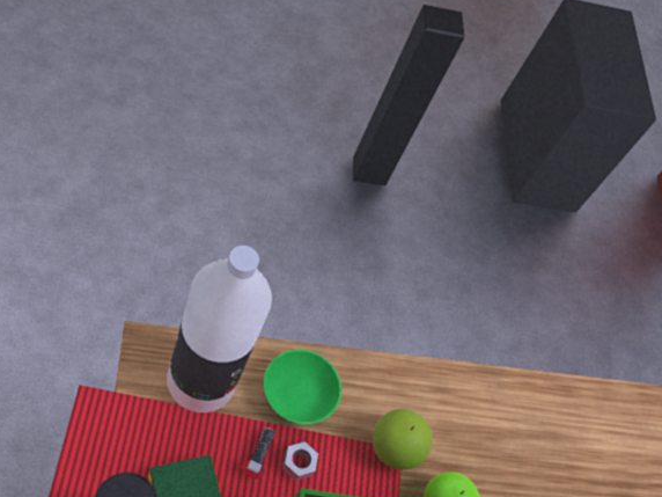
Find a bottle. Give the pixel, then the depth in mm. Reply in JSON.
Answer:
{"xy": [218, 330], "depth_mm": 985}

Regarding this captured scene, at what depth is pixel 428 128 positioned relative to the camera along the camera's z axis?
2.738 m

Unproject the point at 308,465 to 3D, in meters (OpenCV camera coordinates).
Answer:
(-0.028, 0.270, 1.173)

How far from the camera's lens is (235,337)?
0.998 metres

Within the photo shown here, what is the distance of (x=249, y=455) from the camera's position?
3.817ft

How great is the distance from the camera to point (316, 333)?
7.536 feet

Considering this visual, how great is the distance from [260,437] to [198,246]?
1223 mm

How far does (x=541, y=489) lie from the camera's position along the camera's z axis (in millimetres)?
1243

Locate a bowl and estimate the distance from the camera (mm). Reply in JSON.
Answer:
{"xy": [302, 386], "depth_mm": 1227}

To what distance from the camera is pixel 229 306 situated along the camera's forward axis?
968 millimetres

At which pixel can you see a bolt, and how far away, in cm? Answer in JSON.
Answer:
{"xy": [258, 455], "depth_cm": 114.6}

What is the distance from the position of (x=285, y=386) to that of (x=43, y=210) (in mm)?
1266

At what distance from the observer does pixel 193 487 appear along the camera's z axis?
3.610 ft

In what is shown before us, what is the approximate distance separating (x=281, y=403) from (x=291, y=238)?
1235 millimetres

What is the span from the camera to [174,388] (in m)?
1.157

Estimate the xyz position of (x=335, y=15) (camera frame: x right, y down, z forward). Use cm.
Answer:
(1.2, -71.4, 287.8)

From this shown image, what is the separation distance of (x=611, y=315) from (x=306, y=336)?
2.846ft
